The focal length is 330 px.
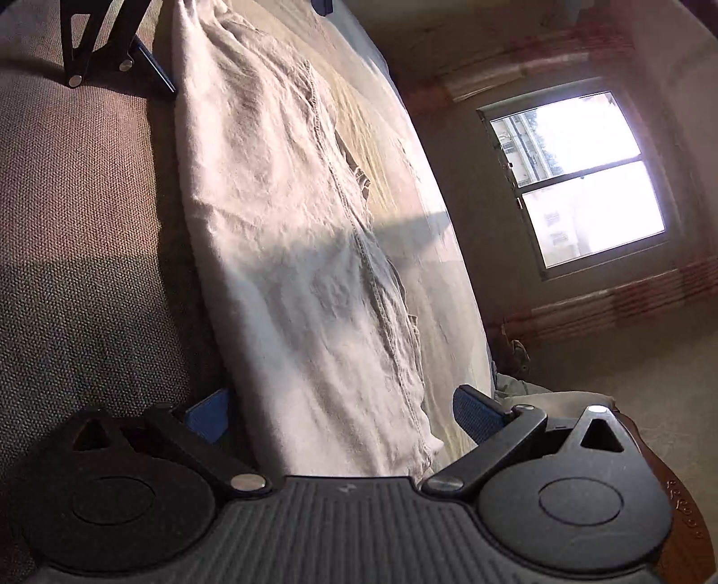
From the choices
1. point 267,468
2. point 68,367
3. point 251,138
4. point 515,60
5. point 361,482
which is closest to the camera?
point 361,482

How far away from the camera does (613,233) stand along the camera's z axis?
6.212 feet

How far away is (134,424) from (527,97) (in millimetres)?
2886

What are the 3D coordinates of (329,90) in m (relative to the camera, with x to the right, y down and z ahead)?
(-0.025, -0.306, 0.397)

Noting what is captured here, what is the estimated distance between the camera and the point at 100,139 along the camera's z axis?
10.5 cm

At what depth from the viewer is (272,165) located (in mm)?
224

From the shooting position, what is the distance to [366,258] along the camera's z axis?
32.4cm

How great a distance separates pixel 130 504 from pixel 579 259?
104.84 inches

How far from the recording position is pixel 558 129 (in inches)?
76.46

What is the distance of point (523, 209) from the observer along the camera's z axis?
208.6 cm

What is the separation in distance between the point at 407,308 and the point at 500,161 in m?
2.227

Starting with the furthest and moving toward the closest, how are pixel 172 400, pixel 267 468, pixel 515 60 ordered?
pixel 515 60
pixel 267 468
pixel 172 400

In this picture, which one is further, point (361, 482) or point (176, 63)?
point (176, 63)

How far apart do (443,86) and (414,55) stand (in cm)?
37.1

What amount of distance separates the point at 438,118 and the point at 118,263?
102.44 inches

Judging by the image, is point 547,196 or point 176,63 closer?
point 176,63

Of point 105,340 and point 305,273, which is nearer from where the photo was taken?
point 105,340

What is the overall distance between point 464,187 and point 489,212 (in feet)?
0.851

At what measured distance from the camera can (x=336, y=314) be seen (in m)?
0.238

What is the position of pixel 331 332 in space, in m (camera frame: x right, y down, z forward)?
(-0.011, 0.015, 0.222)

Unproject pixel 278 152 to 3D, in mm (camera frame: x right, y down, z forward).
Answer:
(-54, -121, 237)

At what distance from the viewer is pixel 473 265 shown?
2.252 metres

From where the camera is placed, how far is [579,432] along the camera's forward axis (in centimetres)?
6.4
